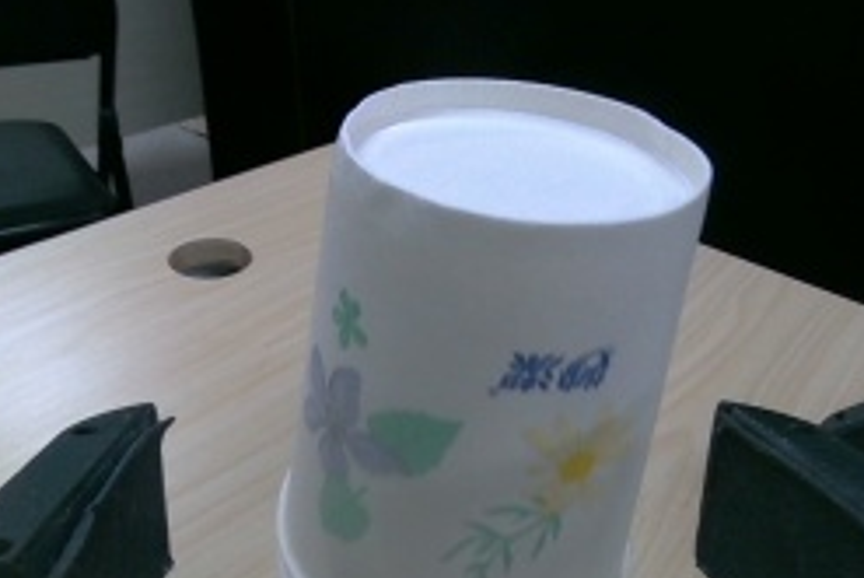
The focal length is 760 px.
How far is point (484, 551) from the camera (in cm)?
11.5
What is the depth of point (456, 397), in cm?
10.2
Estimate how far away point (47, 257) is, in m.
0.442
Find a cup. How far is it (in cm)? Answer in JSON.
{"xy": [515, 197], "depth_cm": 9.4}
